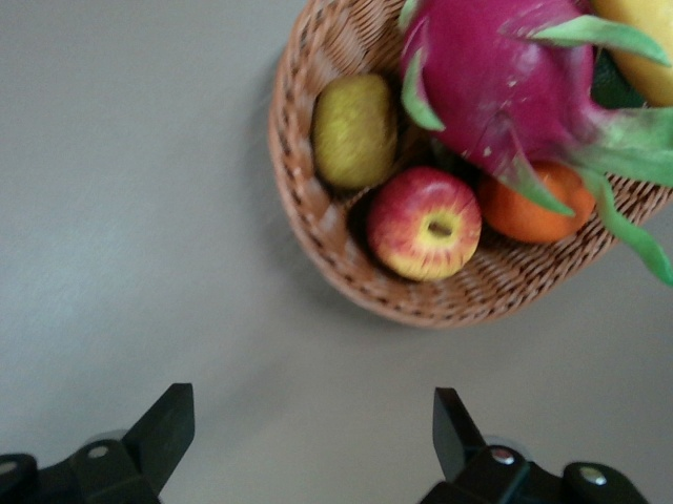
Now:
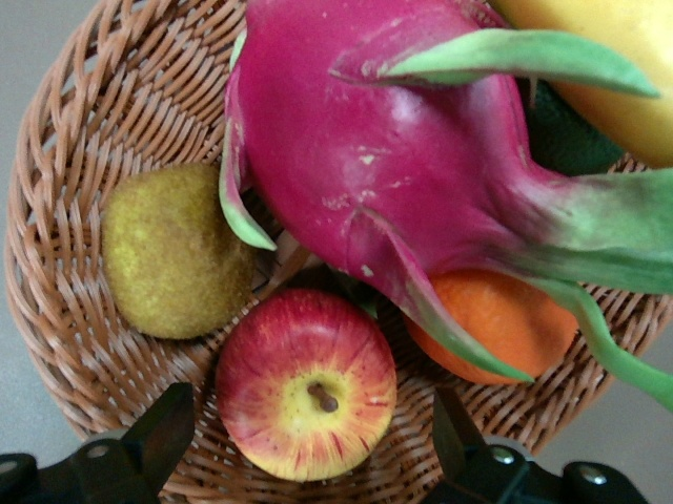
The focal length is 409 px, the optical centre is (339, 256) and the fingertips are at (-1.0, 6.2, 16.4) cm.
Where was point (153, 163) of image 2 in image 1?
[336, 71]
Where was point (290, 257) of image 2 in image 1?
[408, 149]
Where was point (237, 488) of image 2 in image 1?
[368, 285]
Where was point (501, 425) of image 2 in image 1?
[530, 272]
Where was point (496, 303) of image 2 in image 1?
[551, 185]
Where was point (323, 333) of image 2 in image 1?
[450, 189]
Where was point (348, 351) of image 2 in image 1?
[462, 202]
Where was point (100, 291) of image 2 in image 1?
[308, 150]
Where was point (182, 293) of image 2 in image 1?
[368, 156]
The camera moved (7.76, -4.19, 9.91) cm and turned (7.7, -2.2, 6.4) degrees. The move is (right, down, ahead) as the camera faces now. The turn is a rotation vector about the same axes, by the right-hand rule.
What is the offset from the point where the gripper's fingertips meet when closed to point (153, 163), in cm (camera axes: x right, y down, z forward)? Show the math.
Match in image 1: (336, 71)
Lens distortion: small
With the camera's turn undone = (336, 71) rotated by (-7.7, 2.2, -6.4) degrees = (335, 134)
Disparity in x = 335 - 153 = 182 px
Pixels from centre = 335 - 339 = -4 px
Depth = (focal length * move right - pixels from centre * move ahead) / disparity = (409 * 7.76 - (-4) * 9.91) / 182 = (3173.84 - (-39.64)) / 182 = 3213.48 / 182 = 17.7 cm
Right of the camera = (x - centre x) * depth / focal length = (153 - 339) * 17.7 / 409 = -8.0 cm
Down from the camera = (y - centre y) * depth / focal length = (163 - 256) * 17.7 / 409 = -4.0 cm
From the fingertips = (right, down, depth) - fingertips = (-8.0, -4.0, 17.7) - (-1.0, 6.2, 16.4) = (-7.0, -10.2, 1.3) cm
Between the fingers? no
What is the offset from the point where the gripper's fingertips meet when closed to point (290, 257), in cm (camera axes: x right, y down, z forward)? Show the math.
Match in image 1: (408, 149)
Lens distortion: small
With the camera's turn undone = (408, 149) rotated by (-7.7, 2.2, -6.4) degrees = (413, 198)
Disparity in x = 413 - 290 = 123 px
Pixels from centre = 413 - 339 = 74 px
Depth = (focal length * move right - pixels from centre * move ahead) / disparity = (409 * 7.76 - 74 * 9.91) / 123 = (3173.84 - 733.34) / 123 = 2440.5 / 123 = 19.8 cm
Right of the camera = (x - centre x) * depth / focal length = (290 - 339) * 19.8 / 409 = -2.4 cm
Down from the camera = (y - centre y) * depth / focal length = (257 - 256) * 19.8 / 409 = 0.0 cm
From the fingertips = (right, down, depth) - fingertips = (-2.4, 0.0, 19.8) - (-1.0, 6.2, 16.4) = (-1.4, -6.2, 3.4) cm
Between the fingers? no
